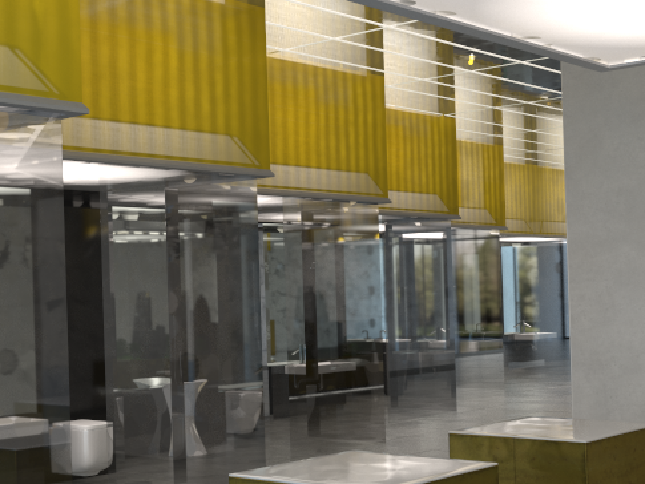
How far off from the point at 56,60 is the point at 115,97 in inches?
134

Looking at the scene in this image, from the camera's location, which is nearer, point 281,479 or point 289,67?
point 281,479

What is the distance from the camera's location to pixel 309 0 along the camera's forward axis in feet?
44.8

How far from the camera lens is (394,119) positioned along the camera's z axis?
21.8 meters

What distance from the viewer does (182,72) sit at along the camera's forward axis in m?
12.7

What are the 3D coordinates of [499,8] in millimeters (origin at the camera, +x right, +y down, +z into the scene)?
(1066, -1428, 7273)

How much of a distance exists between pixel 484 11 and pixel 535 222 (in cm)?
2616

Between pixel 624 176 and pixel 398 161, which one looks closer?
pixel 624 176

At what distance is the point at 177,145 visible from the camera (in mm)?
12524

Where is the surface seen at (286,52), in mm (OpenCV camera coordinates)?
(-537, -2706, 16474)

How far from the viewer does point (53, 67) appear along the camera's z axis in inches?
330

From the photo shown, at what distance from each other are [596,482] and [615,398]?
10.2 ft

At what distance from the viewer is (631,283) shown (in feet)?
41.7

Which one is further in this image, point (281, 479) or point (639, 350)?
point (639, 350)

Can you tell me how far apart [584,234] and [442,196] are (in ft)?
32.9

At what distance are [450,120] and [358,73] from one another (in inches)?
221

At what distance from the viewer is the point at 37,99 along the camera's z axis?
823cm

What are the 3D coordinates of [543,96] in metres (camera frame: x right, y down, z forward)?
(3.93, -2.62, 21.46)

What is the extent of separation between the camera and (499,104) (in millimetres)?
22116

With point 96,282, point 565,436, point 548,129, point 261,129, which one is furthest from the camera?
point 548,129

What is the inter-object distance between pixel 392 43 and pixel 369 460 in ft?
29.0

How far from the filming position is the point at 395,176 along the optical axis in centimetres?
2172

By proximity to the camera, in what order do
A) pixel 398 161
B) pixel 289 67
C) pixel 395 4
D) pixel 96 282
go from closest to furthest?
pixel 395 4, pixel 96 282, pixel 289 67, pixel 398 161
